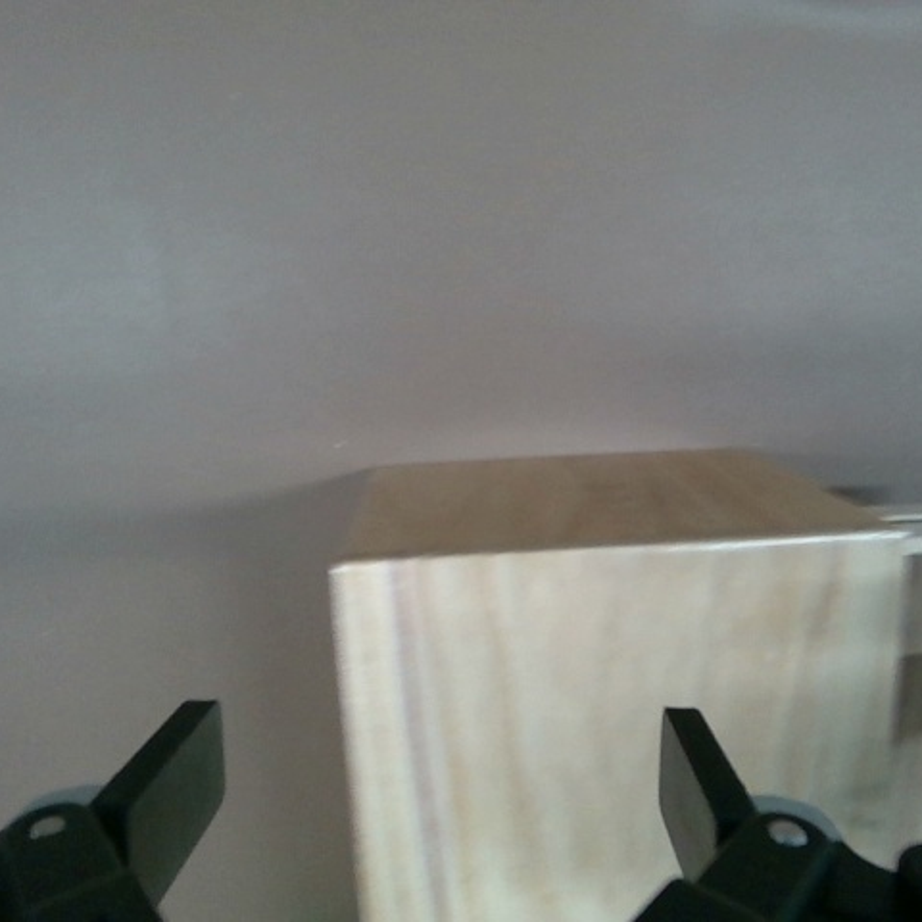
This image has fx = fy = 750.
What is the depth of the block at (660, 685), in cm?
35.0
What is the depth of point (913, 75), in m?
0.49
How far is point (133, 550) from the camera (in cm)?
53.1
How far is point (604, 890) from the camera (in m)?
0.36
